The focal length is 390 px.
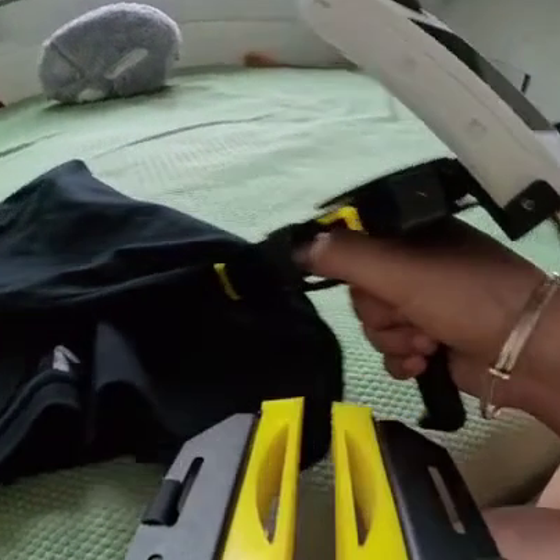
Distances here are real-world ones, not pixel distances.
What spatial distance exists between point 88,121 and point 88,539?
105.8 centimetres

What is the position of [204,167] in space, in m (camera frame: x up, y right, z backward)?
(0.188, -0.121, -0.645)

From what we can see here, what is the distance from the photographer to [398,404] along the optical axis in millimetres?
293

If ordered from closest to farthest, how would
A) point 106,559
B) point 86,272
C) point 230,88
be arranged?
1. point 106,559
2. point 86,272
3. point 230,88

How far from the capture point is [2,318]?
311mm

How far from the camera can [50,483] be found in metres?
0.242

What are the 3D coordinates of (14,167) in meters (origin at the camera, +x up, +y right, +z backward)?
(0.285, -0.553, -0.747)

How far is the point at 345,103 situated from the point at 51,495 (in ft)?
3.819

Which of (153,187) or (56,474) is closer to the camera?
(56,474)

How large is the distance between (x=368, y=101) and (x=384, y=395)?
1.090m

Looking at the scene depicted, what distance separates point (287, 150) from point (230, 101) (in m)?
0.481

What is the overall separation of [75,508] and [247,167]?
0.548 meters

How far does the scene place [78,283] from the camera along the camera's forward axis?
1.032 ft

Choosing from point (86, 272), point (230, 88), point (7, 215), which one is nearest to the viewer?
point (86, 272)

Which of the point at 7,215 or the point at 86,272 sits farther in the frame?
the point at 7,215

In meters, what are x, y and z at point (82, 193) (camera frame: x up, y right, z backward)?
(0.108, -0.213, -0.414)

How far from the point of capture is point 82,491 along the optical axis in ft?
0.791

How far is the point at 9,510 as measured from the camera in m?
0.220

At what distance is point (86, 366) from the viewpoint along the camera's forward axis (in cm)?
27.8

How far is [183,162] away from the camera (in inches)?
26.07

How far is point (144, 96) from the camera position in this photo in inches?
47.72

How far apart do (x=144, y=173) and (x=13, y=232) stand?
26.7 cm
